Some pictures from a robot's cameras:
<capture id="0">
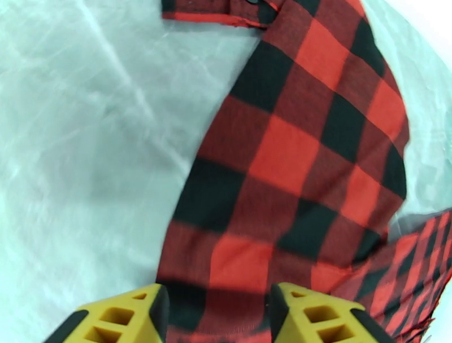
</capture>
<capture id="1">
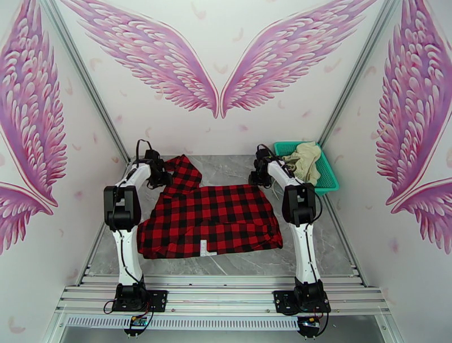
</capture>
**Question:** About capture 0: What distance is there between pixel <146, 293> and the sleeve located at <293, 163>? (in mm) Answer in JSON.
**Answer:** {"estimate_mm": 111}

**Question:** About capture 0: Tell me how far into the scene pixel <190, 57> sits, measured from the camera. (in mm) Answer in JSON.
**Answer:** {"estimate_mm": 123}

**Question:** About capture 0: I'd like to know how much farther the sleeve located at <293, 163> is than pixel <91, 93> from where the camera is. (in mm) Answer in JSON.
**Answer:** {"estimate_mm": 29}

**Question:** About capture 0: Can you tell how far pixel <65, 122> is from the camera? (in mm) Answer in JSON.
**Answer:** {"estimate_mm": 111}

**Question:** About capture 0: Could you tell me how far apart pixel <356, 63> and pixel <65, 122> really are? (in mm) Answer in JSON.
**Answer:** {"estimate_mm": 200}

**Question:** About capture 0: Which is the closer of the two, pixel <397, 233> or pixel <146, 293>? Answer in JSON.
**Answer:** {"estimate": "pixel <146, 293>"}

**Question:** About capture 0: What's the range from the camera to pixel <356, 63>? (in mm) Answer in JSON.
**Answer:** {"estimate_mm": 138}

